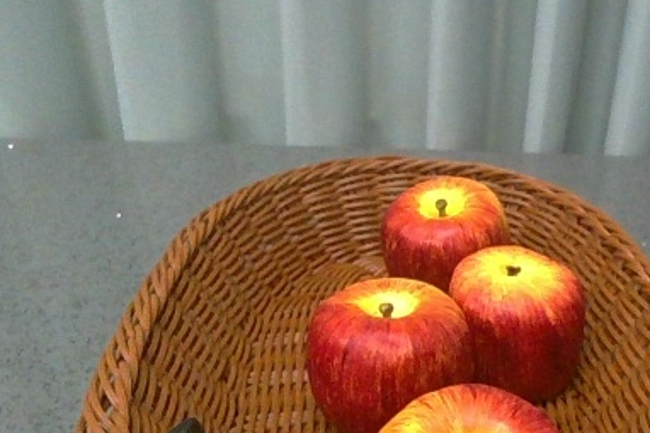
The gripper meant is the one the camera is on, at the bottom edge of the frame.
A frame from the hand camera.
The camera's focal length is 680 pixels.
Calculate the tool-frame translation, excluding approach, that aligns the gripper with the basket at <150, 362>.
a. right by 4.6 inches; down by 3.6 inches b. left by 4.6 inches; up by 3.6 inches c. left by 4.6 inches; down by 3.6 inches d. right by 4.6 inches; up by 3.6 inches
c. left by 4.6 inches; down by 3.6 inches
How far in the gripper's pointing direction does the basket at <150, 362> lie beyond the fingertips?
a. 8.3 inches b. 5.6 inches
b. 5.6 inches
